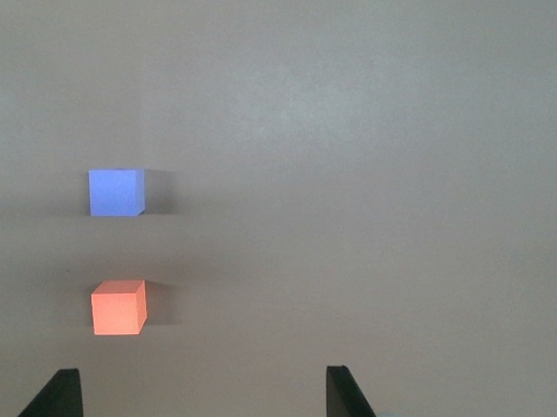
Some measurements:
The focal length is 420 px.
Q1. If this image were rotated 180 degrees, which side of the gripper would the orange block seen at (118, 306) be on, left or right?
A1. right

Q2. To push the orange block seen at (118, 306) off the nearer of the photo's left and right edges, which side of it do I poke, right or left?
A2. right

